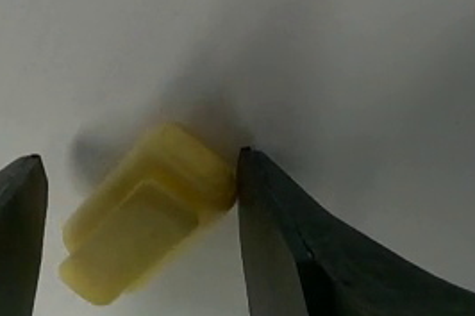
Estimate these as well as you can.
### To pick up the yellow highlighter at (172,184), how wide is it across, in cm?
2 cm

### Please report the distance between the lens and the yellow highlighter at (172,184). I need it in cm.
14 cm

